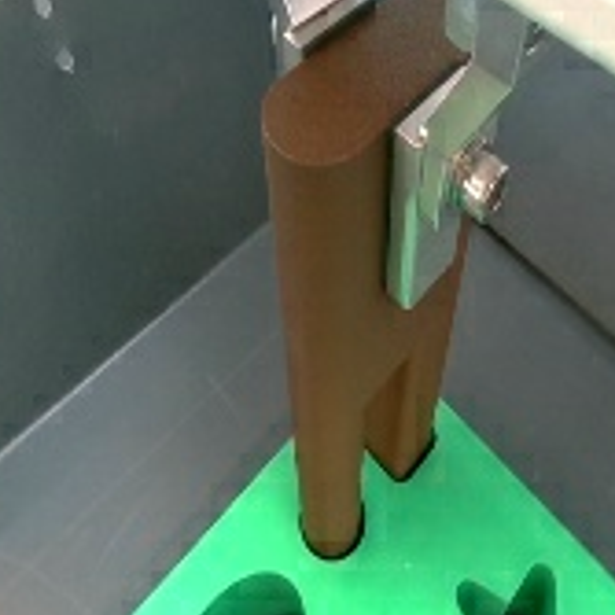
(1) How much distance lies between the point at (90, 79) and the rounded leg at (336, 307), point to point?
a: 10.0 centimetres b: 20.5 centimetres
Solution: b
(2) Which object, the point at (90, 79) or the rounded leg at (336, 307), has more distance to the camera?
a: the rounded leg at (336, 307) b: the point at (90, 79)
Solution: b
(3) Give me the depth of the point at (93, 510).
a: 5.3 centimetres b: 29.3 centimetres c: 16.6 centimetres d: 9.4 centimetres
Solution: b
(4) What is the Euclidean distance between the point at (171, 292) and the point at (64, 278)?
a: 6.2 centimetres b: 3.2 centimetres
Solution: a
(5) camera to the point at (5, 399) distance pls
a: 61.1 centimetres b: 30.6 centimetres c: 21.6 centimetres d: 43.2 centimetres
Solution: b
